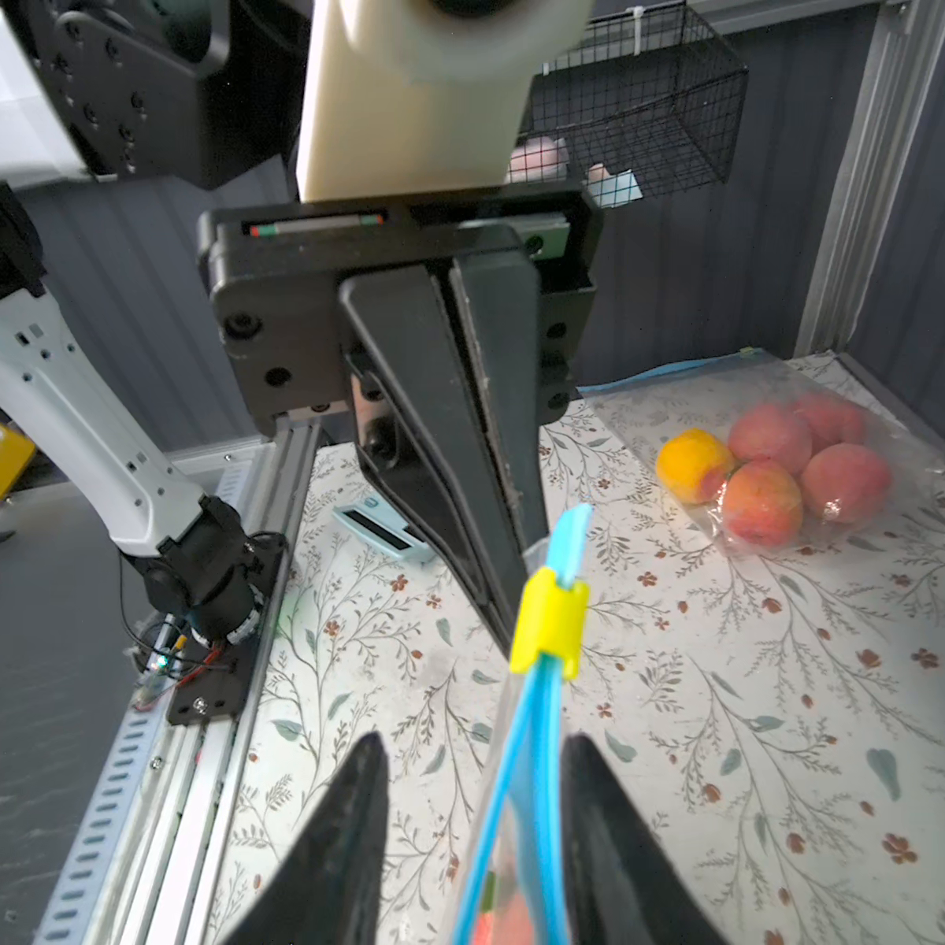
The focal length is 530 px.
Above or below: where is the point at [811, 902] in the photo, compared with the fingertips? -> The point at [811, 902] appears below the fingertips in the photo.
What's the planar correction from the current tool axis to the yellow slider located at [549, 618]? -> Move the gripper 1.1 cm to the right and 2.7 cm up.
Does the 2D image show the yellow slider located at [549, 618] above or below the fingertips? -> The yellow slider located at [549, 618] appears above the fingertips in the 2D image.
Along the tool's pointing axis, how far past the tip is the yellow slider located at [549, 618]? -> Looks like 0.6 cm.
